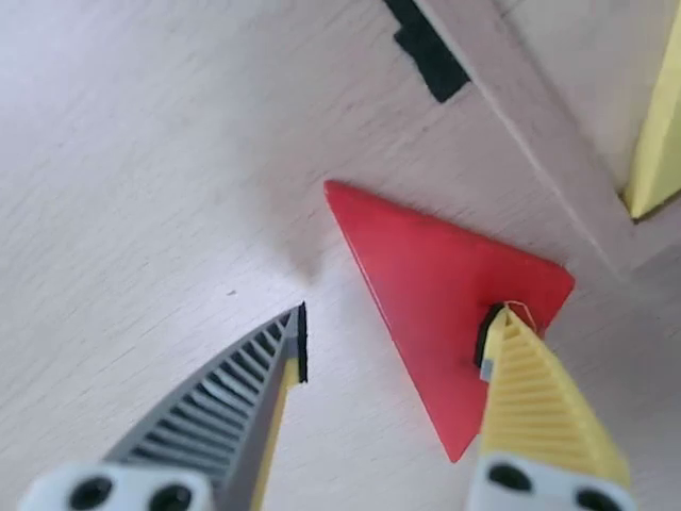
Need the farther of the spot at x=526, y=463 and the spot at x=570, y=251 from the camera.
the spot at x=570, y=251

What's the range from the camera to the spot at x=218, y=492? A rough figure will do.
7 centimetres

From where this photo was taken, how far away is the spot at x=80, y=315? A rough figure will do.
14 centimetres

Please tell me the depth of the spot at x=247, y=276 as seen from the camera. A rough figure will do.
13 centimetres

What distance separates the spot at x=238, y=219 from the camera? A rough figure will do.
13 centimetres

